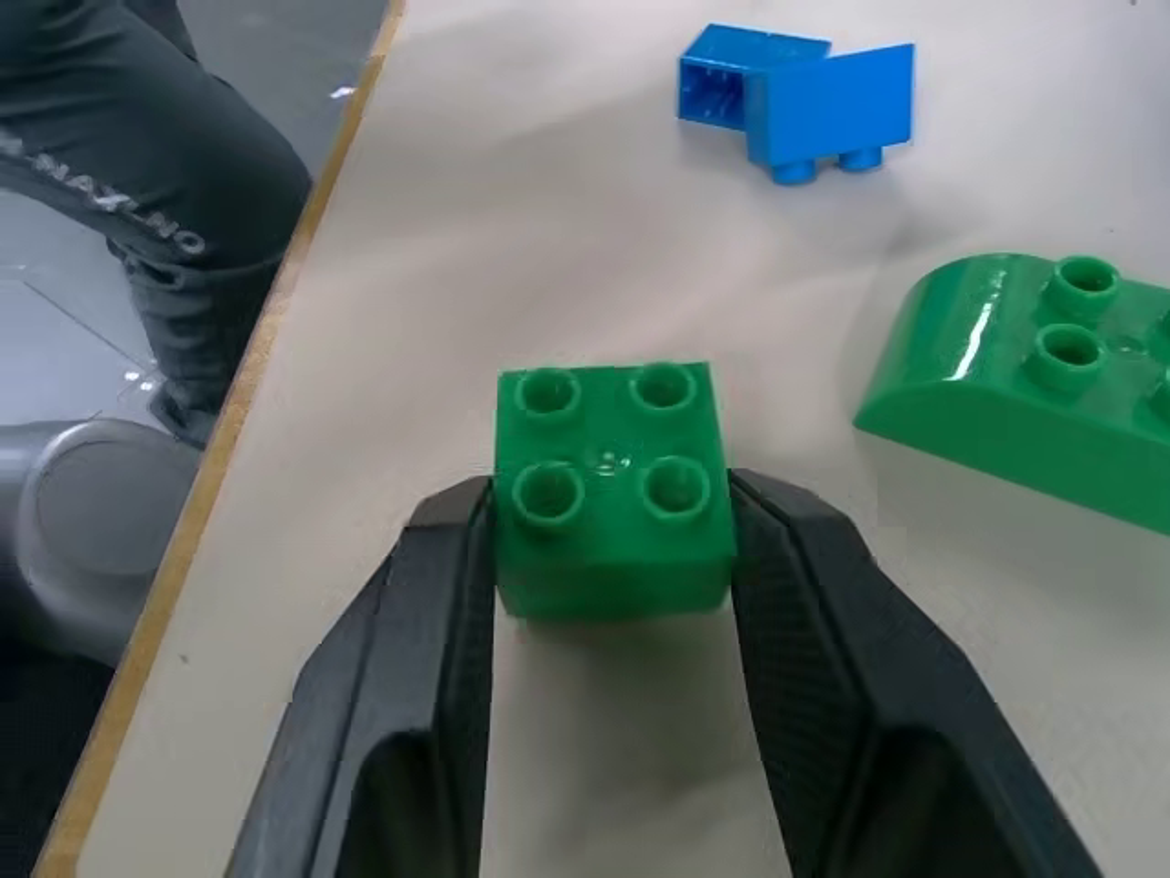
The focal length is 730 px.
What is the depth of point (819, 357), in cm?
12.9
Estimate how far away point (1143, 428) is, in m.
0.10
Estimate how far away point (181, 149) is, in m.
0.47
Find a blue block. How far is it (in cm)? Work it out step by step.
Pixel: (843, 108)
Edge pixels: (746, 130), (910, 104)
Apparent span = √((910 - 746)² + (130 - 104)²) = 166 px
True span ≈ 3.3 cm
Depth = focal length · true span / apparent span = 730 · 3.3 / 166 = 14.5 cm
